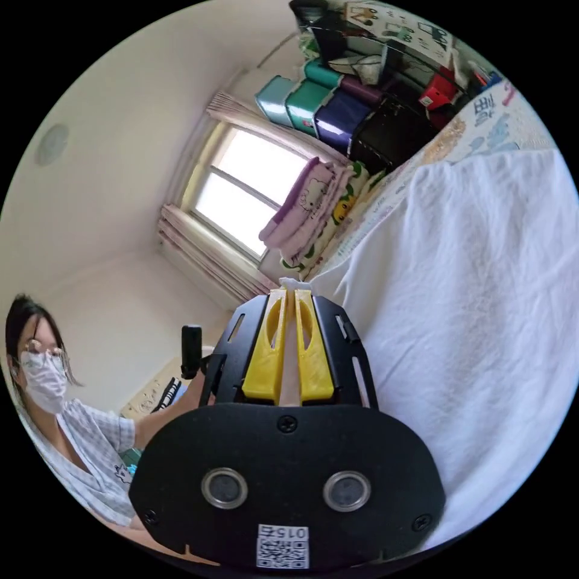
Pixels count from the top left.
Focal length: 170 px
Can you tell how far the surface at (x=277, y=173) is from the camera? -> approximately 2.91 m
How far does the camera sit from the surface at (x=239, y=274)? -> approximately 3.40 m
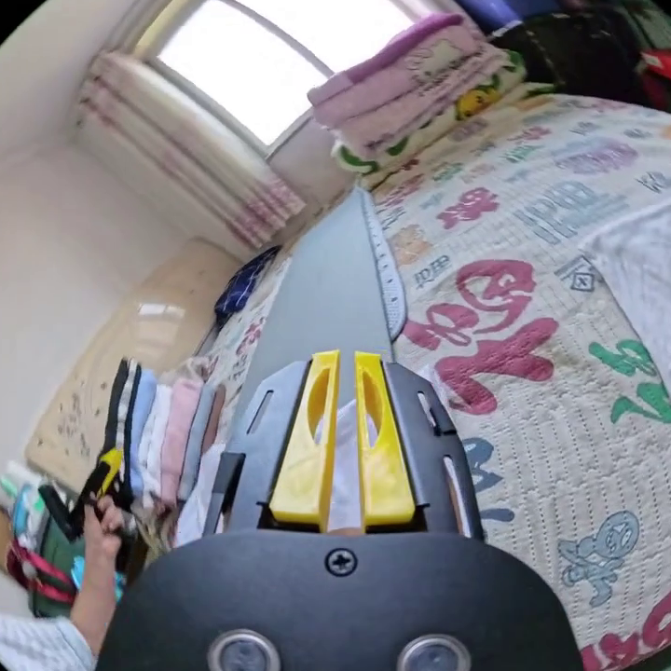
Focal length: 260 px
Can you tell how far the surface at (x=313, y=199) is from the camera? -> approximately 2.73 m
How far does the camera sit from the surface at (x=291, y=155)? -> approximately 2.43 m
